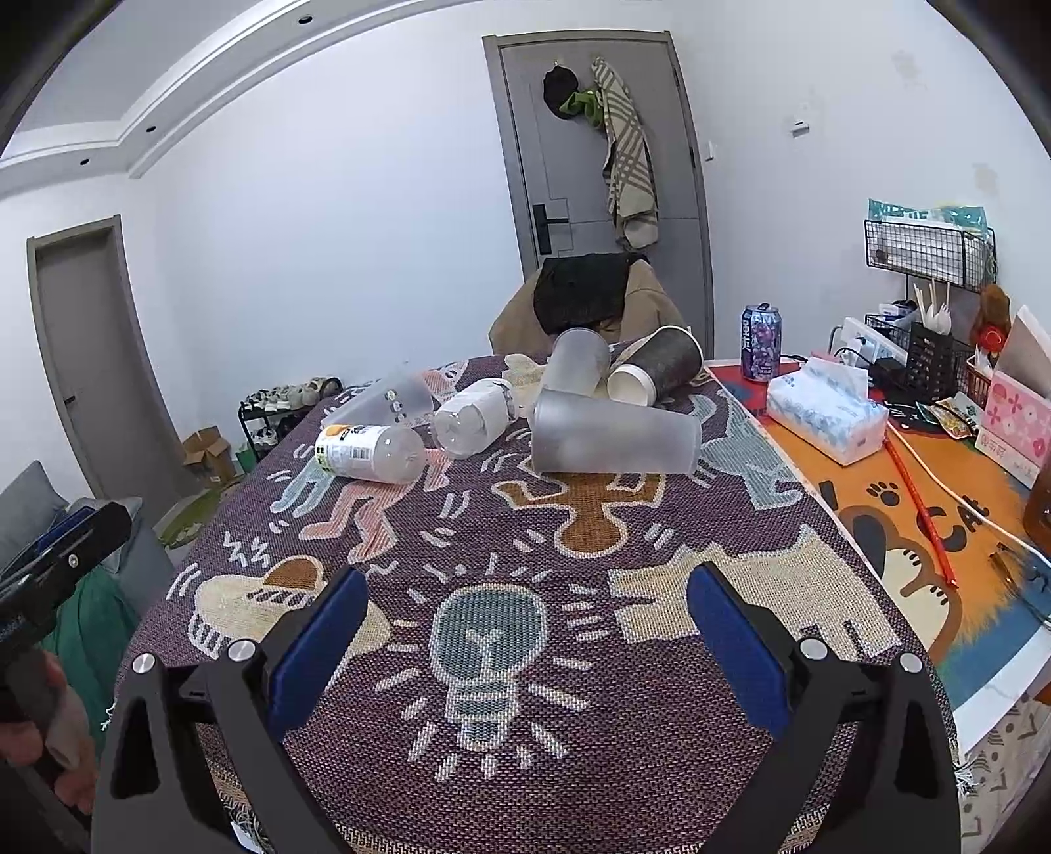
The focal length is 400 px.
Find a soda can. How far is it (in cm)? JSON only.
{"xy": [760, 321], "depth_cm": 49.2}
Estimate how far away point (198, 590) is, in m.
0.291
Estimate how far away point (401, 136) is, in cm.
138.7
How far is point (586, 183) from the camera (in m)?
1.498
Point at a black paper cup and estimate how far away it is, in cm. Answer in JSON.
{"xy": [669, 360], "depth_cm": 48.9}
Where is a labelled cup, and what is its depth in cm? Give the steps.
Pixel: (578, 434)
Opposite edges: (616, 402), (616, 472)
Span in the image = 472 - 402 = 70 px
Physical span ~ 6.5 cm
Distance = focal length * physical span / span in the image = 400 * 6.5 / 70 = 37.1 cm
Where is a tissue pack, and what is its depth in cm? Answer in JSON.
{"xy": [822, 401], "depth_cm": 35.2}
